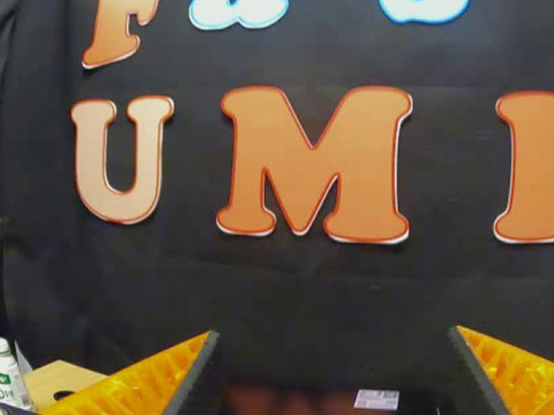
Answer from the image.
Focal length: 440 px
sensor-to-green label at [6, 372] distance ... 48 centimeters.
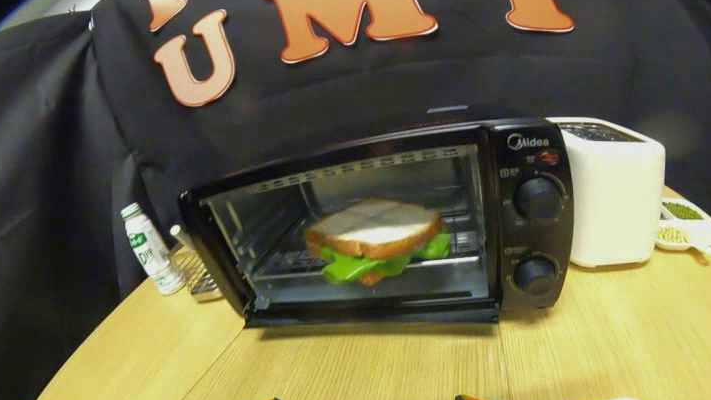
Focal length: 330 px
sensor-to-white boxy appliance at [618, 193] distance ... 24 centimeters.
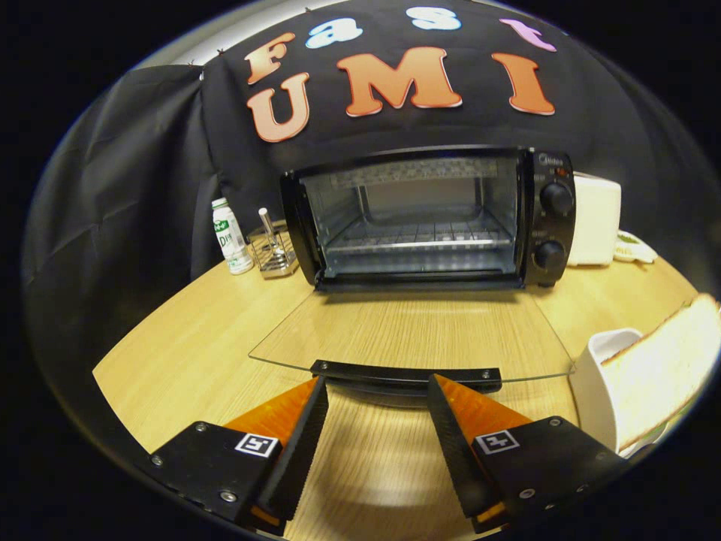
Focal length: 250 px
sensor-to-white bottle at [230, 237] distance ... 46 centimeters.
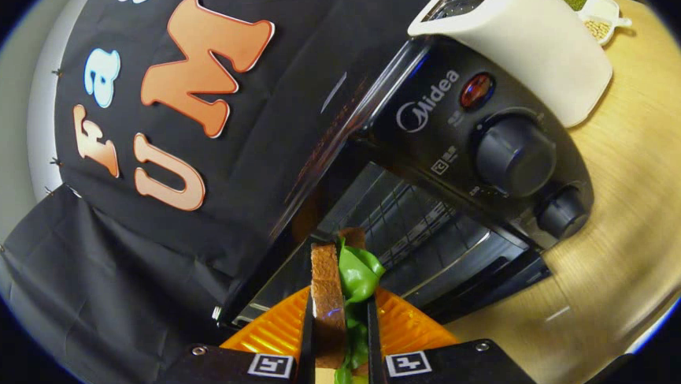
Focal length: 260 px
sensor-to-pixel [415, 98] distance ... 9 centimeters.
